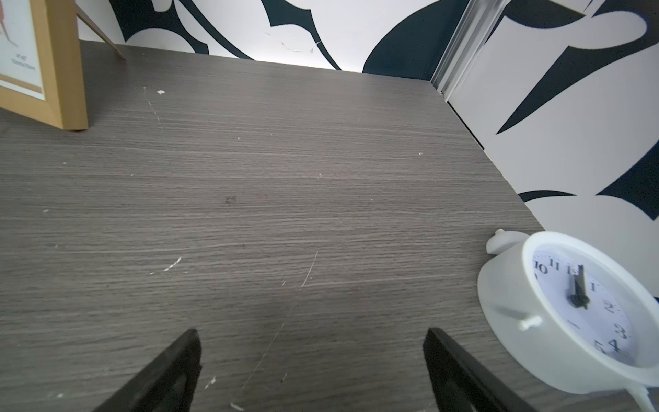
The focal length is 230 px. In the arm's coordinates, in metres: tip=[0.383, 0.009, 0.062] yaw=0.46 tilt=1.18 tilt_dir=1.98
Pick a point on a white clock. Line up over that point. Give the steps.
White clock: at (570, 312)
Where the gripper would land: (303, 363)
Gap right in the image ≈ 0.161 m
Gap up in the image ≈ 0.022 m
Image right, in the arm's axes = (cos(yaw), sin(yaw)) = (cos(0.46), sin(0.46)) = (0.896, 0.444)
Image up, in the arm's axes = (-sin(yaw), cos(yaw)) = (-0.444, 0.896)
Move = gap right × image right + gap up × image up = 0.161 × (0.896, 0.444) + 0.022 × (-0.444, 0.896) = (0.134, 0.091) m
Target = tip + move = (0.383, 0.009) + (0.134, 0.091) = (0.517, 0.100) m
Distance to move = √(0.134² + 0.091²) = 0.162 m
Lined up before moving (within 0.02 m)? 0.162 ≥ 0.02, so no
